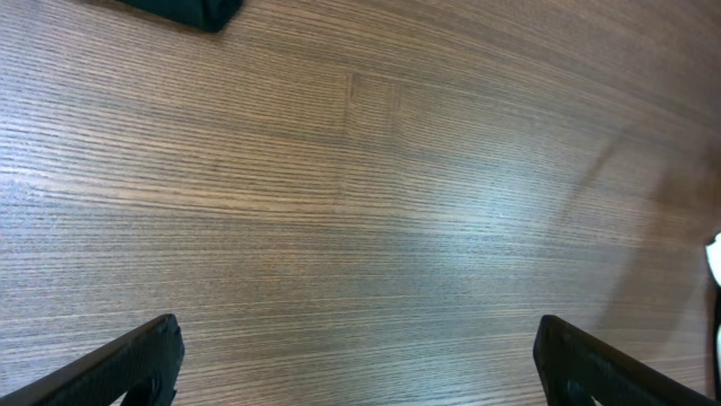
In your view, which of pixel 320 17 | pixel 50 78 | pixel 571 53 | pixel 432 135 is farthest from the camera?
pixel 571 53

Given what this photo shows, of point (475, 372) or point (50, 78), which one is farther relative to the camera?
point (475, 372)

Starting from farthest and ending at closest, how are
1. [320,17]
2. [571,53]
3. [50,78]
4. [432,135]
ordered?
[571,53] → [432,135] → [320,17] → [50,78]

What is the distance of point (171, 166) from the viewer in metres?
0.199

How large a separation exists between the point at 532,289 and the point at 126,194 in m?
0.303

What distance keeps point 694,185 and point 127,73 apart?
54.7 centimetres

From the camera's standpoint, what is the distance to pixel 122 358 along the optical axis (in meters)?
0.072

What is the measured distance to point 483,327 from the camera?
0.287 meters

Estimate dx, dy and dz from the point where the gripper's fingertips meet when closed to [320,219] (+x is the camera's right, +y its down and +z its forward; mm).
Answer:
(-25, -24, 138)

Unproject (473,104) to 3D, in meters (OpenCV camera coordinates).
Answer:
(0.087, -0.077, 0.281)

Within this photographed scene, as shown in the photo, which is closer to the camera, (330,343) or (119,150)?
(119,150)

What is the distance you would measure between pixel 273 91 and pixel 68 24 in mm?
103

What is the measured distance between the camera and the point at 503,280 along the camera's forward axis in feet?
0.967

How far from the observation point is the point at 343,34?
0.781 ft

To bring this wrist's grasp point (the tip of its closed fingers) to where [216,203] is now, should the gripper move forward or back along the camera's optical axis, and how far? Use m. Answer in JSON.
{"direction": "forward", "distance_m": 0.113}

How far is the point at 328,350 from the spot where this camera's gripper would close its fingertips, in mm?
154

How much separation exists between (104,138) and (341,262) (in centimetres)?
14.9

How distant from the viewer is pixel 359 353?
0.803 feet

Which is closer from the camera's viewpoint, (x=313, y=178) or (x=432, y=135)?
(x=313, y=178)

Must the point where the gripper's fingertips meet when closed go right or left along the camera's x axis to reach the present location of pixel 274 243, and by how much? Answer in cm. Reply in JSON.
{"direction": "left", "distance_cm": 5.1}

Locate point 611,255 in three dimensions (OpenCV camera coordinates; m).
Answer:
(0.242, 0.050, 0.350)

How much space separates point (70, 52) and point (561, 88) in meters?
0.353

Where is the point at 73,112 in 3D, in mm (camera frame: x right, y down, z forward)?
(-143, -46, 181)

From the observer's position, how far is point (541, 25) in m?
0.310

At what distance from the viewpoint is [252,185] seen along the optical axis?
8.51 inches

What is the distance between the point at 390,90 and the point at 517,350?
0.765 ft

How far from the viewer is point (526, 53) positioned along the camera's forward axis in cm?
30.4
